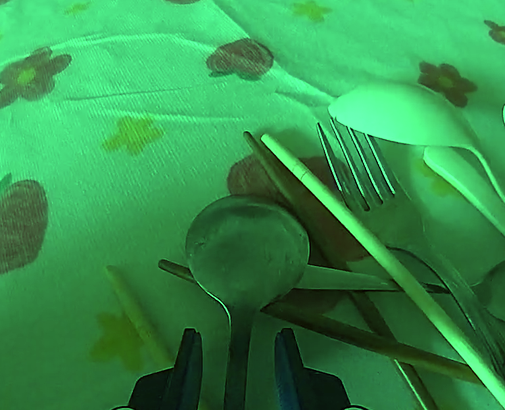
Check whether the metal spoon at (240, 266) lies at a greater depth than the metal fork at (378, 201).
no

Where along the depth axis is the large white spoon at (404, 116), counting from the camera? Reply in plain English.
It's about 5.7 in away.

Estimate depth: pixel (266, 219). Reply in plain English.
5.7 in.

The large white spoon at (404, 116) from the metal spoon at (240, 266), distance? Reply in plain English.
The distance is about 3.3 in.

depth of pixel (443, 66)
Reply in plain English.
Somewhere near 8.0 in.

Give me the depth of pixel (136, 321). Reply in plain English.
Around 5.3 in.

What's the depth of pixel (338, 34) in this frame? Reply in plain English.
Pixel (338, 34) sits about 8.5 in away.

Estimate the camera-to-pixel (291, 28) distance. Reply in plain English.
The depth is 8.7 in.

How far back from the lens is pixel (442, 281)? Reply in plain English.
Approximately 5.4 in.

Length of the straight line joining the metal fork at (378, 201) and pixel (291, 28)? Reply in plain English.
It comes to 4.8 in.

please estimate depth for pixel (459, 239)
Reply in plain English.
It's roughly 5.8 in from the lens.

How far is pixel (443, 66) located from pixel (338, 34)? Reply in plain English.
2.5 in

